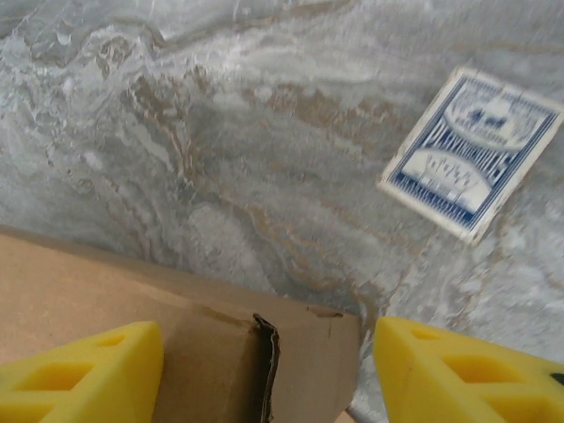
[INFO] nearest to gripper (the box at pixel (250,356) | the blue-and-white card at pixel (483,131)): the box
